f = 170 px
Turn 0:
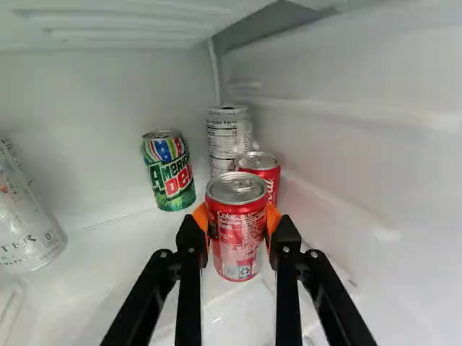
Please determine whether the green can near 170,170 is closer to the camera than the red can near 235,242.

no

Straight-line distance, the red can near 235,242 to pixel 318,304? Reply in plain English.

About 6.6 cm.

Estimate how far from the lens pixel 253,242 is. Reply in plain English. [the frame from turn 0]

Estimated at 13.9 cm.

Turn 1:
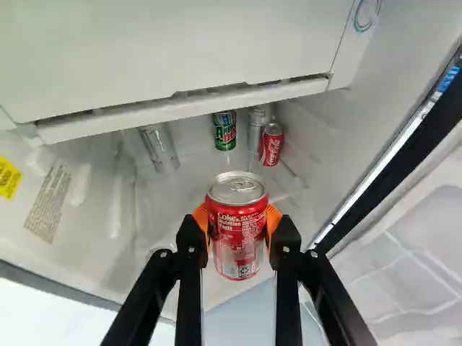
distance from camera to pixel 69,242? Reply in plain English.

Its depth is about 17.0 cm.

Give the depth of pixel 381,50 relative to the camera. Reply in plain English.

20.8 cm from the camera.

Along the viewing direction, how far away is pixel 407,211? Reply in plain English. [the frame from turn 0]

Estimated at 11.8 cm.

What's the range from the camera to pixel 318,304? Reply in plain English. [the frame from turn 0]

About 10.5 cm from the camera.

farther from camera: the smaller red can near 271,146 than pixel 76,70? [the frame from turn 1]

yes

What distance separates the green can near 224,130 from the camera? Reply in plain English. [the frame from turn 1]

46.5 cm from the camera.

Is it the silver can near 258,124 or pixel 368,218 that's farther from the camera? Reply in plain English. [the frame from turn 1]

It's the silver can near 258,124.

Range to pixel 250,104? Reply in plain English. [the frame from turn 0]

Pixel 250,104 sits about 23.9 cm away.

